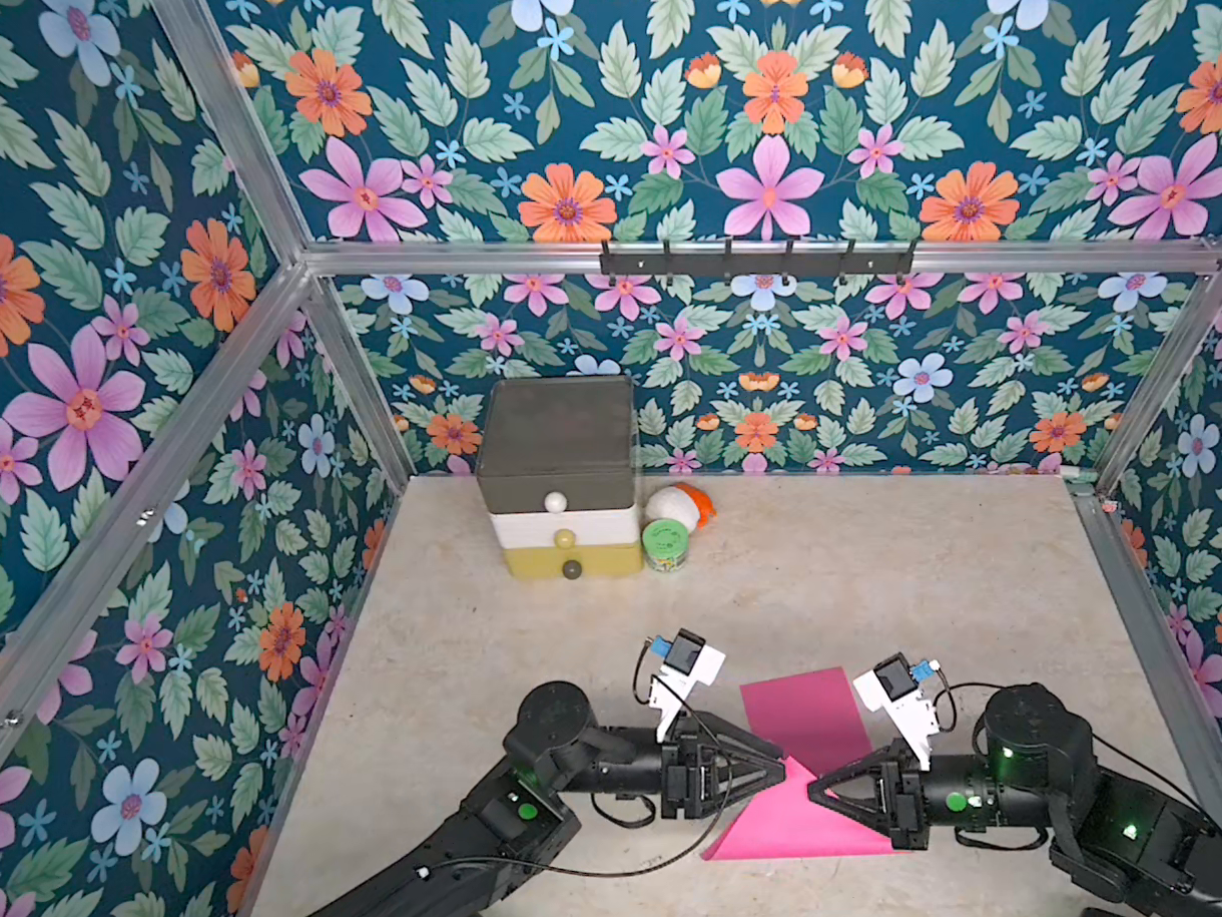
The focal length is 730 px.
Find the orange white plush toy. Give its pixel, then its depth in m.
(673, 500), 1.113 m
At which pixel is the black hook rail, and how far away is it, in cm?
(729, 265), 94.8 cm
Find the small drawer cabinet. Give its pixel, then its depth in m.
(557, 480), 0.945 m
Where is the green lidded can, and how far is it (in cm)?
(666, 543), 107.0 cm
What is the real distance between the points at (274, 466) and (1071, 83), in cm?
104.6
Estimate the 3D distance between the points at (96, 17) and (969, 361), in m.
1.057
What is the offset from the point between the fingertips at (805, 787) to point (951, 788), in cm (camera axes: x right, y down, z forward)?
10.9, -1.9, -5.8
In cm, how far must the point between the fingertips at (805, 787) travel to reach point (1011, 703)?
19.6
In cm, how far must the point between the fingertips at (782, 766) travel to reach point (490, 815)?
24.4
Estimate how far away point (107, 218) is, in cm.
67.7
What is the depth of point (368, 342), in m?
1.069
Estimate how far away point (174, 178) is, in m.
0.758
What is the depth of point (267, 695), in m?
0.923
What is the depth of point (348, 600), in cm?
110.6
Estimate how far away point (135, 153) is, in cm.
70.9
